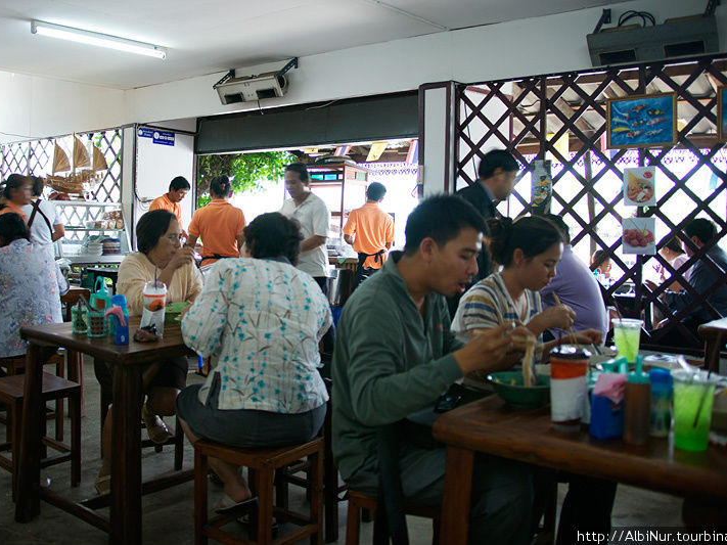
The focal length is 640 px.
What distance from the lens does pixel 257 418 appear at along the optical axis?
1.98 m

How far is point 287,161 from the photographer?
29.5 feet

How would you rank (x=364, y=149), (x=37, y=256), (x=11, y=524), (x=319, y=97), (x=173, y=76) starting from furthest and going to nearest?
(x=364, y=149) > (x=173, y=76) > (x=319, y=97) > (x=37, y=256) > (x=11, y=524)

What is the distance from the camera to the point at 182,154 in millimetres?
7975

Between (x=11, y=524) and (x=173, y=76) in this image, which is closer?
(x=11, y=524)

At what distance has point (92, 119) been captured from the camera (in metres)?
8.27

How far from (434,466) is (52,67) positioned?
7.16 m

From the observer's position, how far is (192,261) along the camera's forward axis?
116 inches

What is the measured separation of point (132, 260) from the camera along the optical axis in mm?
2779

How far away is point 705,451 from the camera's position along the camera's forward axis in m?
1.22

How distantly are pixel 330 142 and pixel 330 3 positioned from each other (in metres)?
2.10

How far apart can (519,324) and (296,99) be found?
15.3 ft

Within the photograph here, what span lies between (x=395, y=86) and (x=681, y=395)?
4.54m

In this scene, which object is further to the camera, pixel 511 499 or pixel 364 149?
pixel 364 149

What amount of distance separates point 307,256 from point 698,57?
2905 mm

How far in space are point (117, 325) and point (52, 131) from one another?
26.1 feet

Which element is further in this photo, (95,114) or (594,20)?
(95,114)

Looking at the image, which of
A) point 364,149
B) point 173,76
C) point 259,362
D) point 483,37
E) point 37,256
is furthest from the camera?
point 364,149

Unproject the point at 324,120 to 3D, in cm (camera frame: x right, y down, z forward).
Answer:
(-41, -159, 667)

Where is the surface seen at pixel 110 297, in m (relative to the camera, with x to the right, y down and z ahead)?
(-0.97, 0.09, 2.43)

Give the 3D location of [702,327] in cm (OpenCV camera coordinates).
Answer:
(162, 26, 308)

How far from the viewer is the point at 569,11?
454 centimetres

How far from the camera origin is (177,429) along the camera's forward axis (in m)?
2.94
